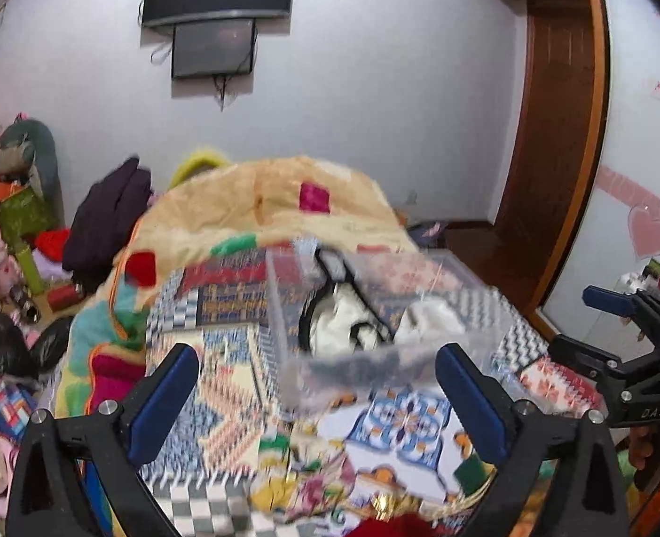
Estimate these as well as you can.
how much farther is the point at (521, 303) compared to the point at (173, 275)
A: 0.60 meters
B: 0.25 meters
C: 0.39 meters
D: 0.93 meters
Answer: D
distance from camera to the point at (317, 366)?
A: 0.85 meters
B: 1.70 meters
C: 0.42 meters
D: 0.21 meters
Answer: D
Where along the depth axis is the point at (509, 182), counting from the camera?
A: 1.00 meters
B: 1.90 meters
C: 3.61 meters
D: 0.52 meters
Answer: B
